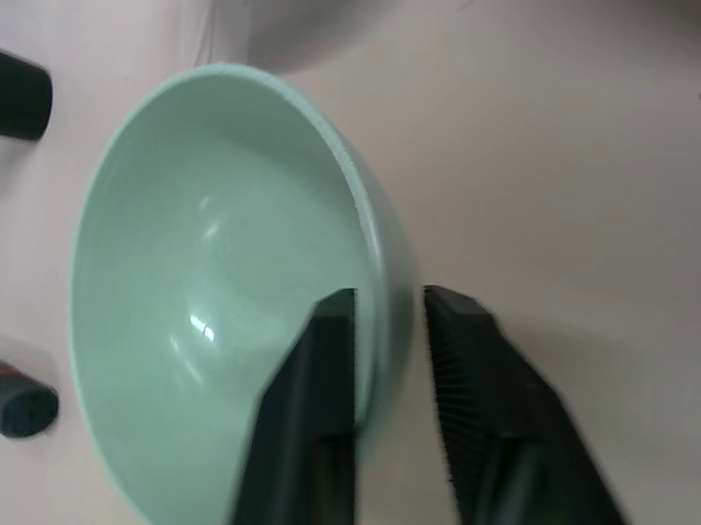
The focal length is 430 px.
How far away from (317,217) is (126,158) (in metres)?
0.063

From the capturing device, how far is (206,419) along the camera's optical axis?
155 millimetres

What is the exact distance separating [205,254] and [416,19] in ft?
0.386

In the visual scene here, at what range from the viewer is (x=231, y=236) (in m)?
0.160

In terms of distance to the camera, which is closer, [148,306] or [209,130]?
[209,130]

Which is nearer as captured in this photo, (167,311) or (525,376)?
(525,376)

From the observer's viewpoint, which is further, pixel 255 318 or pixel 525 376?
pixel 255 318

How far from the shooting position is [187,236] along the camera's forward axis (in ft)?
0.533

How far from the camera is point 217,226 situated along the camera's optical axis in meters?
0.162

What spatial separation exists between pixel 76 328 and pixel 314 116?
0.408 ft

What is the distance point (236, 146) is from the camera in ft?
0.451

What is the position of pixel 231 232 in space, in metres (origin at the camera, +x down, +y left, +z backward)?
(-0.012, 0.045, -0.160)

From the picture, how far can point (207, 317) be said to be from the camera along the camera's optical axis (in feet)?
0.539

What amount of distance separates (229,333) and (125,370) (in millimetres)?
40

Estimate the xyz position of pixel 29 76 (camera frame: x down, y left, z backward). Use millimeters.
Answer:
(-157, 271, -352)

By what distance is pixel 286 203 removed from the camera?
0.487ft

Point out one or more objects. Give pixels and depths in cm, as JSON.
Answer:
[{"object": "pale mint-green plastic bowl", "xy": [219, 275], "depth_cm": 16.4}]

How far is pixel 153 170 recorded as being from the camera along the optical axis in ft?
0.467
